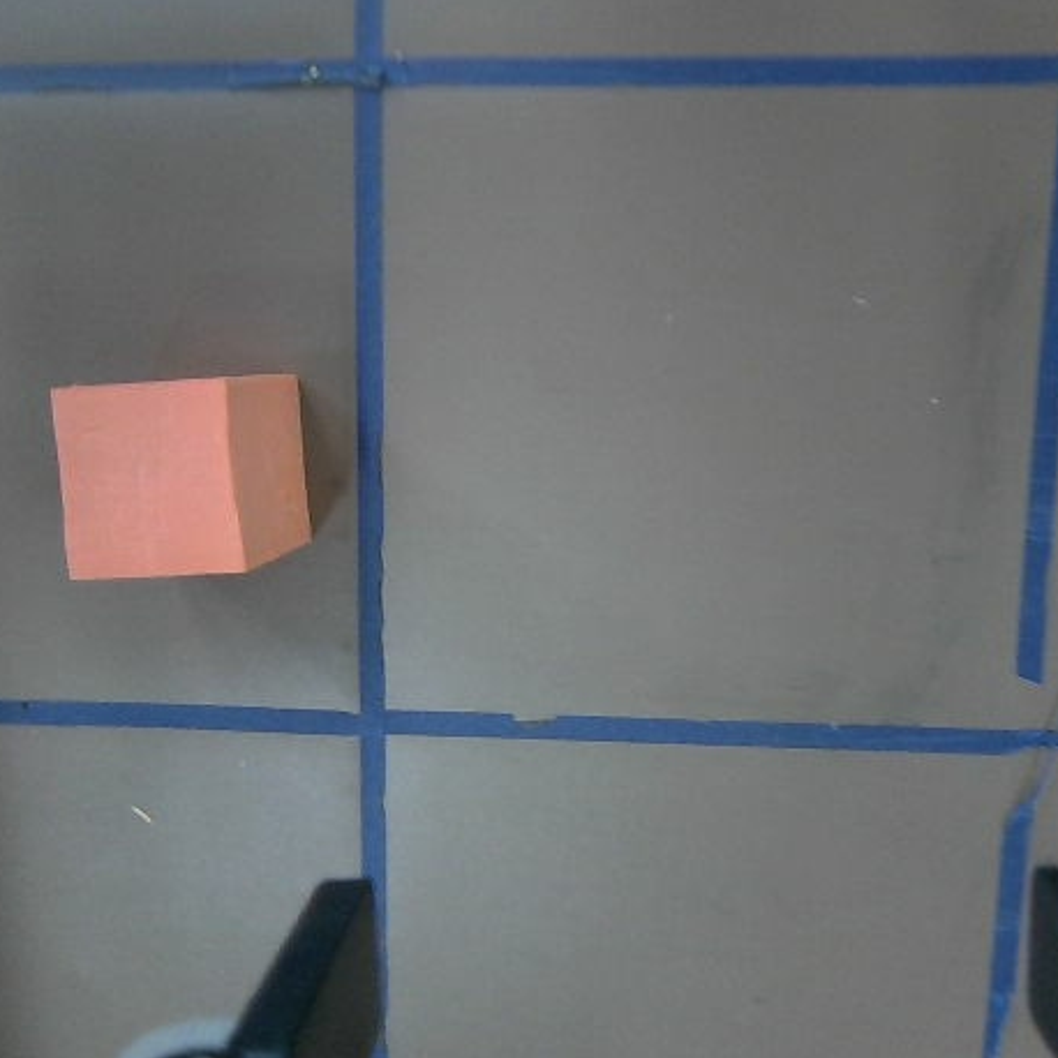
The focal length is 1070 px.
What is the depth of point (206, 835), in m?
0.42
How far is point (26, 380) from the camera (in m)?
0.40
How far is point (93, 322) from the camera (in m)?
0.39
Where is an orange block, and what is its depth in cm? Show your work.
Pixel: (183, 472)
Edge pixels: (63, 485), (303, 470)
Size in pixels = sqrt((303 - 63)**2 + (485 - 470)**2) = 240 px
Physical size ~ 7.9 cm
Distance = focal length * physical size / size in pixels = 1070 * 7.9 / 240 = 35.2 cm
